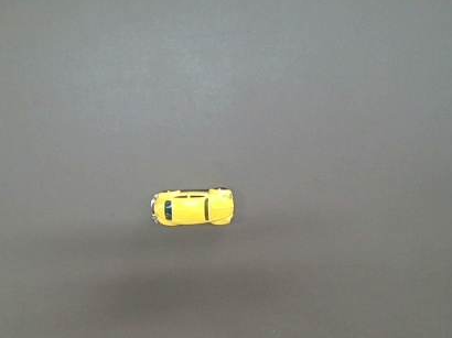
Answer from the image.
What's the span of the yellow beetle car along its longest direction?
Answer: ~4.3 inches
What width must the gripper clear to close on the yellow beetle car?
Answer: ~1.7 inches
